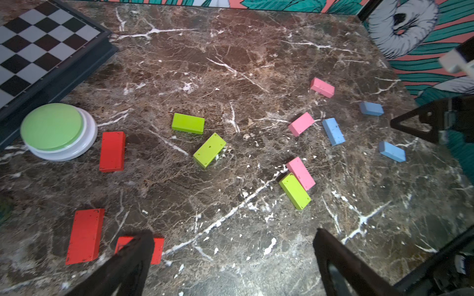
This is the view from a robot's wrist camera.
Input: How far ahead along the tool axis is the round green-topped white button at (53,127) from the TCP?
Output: about 0.164m
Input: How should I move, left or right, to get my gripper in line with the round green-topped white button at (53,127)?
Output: left
